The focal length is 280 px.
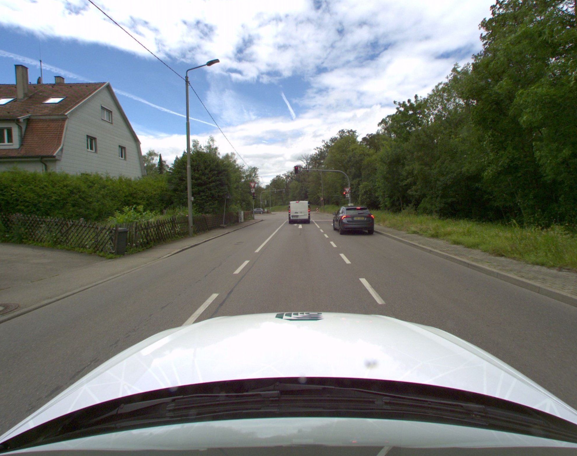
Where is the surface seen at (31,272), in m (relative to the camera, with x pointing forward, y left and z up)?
(7.38, 6.39, -1.08)

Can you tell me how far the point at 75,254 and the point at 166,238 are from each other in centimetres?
368

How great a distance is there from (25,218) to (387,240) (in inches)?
556

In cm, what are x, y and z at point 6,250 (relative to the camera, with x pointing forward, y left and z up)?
(963, 920, -70)

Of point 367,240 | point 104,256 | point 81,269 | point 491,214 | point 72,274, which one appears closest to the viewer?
point 72,274

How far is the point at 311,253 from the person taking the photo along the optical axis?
925 centimetres

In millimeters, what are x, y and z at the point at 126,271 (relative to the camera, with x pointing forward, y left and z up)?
(7880, 4343, -1120)

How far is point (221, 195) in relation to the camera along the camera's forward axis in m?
20.2

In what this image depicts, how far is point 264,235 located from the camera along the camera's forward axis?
1559 centimetres

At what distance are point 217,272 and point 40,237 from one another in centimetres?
818

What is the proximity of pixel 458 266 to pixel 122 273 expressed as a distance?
8548 mm

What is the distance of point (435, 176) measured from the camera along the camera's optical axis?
20869 mm

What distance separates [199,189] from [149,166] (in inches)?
2431

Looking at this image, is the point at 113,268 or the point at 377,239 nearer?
the point at 113,268

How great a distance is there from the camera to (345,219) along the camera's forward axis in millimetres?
13907

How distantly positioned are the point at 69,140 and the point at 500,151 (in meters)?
26.9

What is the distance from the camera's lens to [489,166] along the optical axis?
45.3 ft

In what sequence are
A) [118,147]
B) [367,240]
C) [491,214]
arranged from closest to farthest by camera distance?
[367,240], [491,214], [118,147]

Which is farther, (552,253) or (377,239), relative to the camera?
(377,239)

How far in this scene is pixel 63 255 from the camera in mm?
9452

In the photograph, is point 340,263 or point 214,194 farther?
point 214,194

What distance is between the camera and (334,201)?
197 ft

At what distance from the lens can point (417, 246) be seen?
981 centimetres
